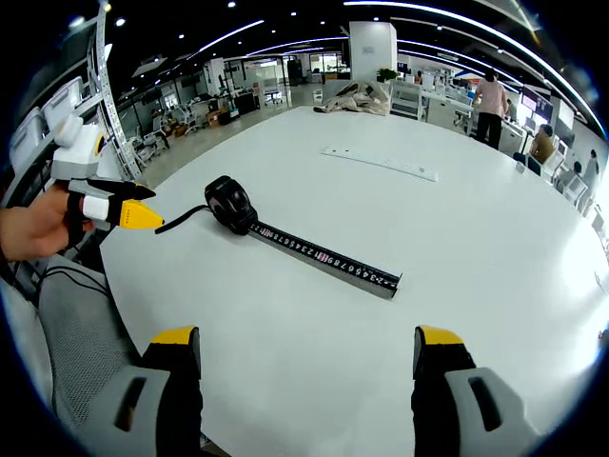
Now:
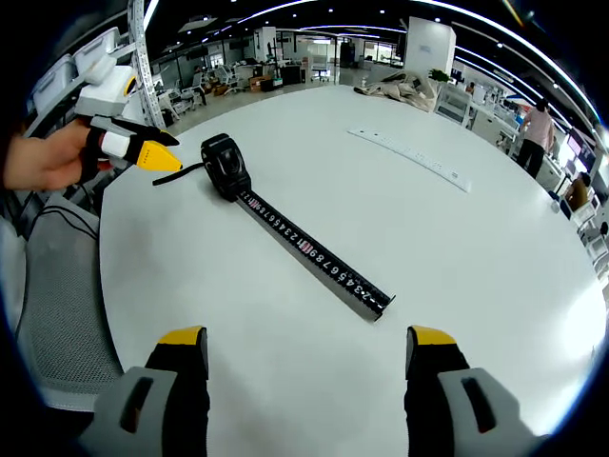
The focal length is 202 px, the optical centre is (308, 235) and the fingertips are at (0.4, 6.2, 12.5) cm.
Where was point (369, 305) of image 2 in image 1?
[385, 286]
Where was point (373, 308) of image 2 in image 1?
[389, 287]
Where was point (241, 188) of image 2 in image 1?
[250, 222]
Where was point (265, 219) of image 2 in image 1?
[281, 243]
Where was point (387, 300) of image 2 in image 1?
[397, 279]
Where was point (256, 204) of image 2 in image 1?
[268, 232]
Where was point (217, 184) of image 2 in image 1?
[227, 222]
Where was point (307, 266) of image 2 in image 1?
[329, 271]
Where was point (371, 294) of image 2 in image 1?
[383, 278]
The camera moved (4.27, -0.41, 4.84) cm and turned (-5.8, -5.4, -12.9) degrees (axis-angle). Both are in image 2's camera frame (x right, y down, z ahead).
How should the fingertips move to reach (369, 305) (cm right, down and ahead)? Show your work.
Match in image 1: (385, 286)
Lens distortion: small
Without the rotation = (385, 286) rotated by (5.8, 5.4, 12.9) degrees = (394, 285)
Disparity in x = 394 - 369 = 25 px
Pixels from centre = 394 - 308 = 86 px
Depth = (focal length * move right - pixels from centre * move ahead) / disparity = (202 * 4.27 - 86 * 4.84) / 25 = (862.54 - 416.24) / 25 = 446.3 / 25 = 17.9 cm
Right of the camera ~ 5.9 cm
Down from the camera ~ 6.7 cm
Offset = (right, down, depth) - fingertips = (5.9, 6.7, 17.9) - (0.4, 6.2, 12.5) = (5.5, 0.5, 5.4) cm
Is that point where the fingertips would close? no
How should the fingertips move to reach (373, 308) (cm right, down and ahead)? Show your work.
Match in image 1: (389, 287)
Lens distortion: too large to triangulate
Estimated depth ~ 16.7 cm
Right of the camera ~ 5.9 cm
Down from the camera ~ 6.6 cm
Offset = (right, down, depth) - fingertips = (5.9, 6.6, 16.7) - (0.4, 6.2, 12.5) = (5.5, 0.4, 4.2) cm
Is that point where the fingertips would close? no
